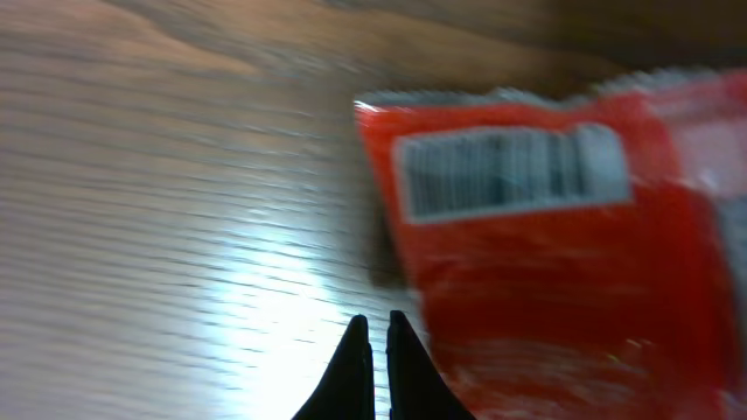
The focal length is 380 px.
**Question:** Is the barcode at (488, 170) too big across to fit between gripper fingers set to 50 millimeters? Reply YES or NO.
**Answer:** NO

**Question:** answer left or right: which way must the barcode move to be horizontally centred in the image?
**Answer:** left

**Question:** The barcode at (488, 170) needs to end up where the crinkled red packet at (566, 204) is; how far left/right, up/down and forward/back should it go by the camera's axes? (Unit: mm)
**Answer:** right 19 millimeters, down 8 millimeters and back 0 millimeters

